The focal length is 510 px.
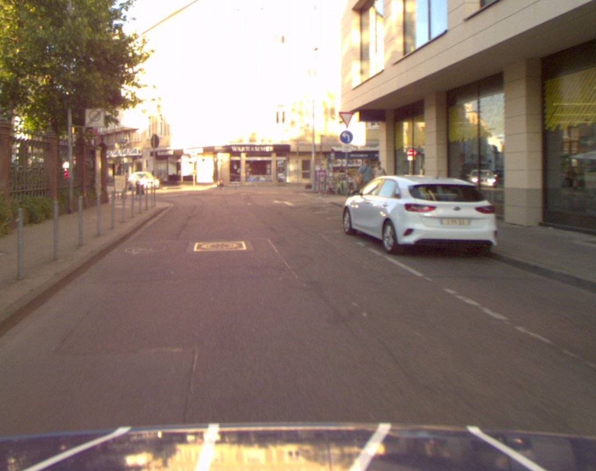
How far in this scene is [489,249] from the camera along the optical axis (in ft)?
30.2

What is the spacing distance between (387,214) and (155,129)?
48.6 m

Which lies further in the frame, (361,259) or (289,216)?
(289,216)

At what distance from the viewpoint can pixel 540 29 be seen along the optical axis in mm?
9323

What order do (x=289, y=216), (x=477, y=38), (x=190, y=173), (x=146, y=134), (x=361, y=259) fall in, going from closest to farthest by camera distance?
(x=361, y=259) < (x=477, y=38) < (x=289, y=216) < (x=190, y=173) < (x=146, y=134)

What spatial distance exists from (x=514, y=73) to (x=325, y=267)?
755 centimetres

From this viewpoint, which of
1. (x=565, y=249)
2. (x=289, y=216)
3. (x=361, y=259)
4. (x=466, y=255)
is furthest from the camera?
(x=289, y=216)

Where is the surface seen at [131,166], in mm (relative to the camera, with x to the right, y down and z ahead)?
(-20999, -8496, 59961)

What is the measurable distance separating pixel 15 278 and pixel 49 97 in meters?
11.6

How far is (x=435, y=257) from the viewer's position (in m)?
10.3

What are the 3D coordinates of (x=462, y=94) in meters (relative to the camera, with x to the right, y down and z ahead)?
(4.90, -4.39, 16.15)

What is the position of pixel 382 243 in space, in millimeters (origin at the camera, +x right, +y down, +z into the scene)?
(1495, 106, 9979)

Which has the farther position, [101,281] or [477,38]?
[477,38]

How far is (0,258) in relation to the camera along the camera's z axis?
26.7 ft

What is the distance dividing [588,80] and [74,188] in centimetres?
1444

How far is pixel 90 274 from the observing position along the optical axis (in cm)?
809

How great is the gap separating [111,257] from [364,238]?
17.1 feet

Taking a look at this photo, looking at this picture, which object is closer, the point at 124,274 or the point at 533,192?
the point at 124,274

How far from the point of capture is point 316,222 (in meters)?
16.2

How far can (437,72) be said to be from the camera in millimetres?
13448

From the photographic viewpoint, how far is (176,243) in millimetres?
11301

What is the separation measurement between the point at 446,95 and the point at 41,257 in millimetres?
13387

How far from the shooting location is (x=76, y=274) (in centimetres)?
759
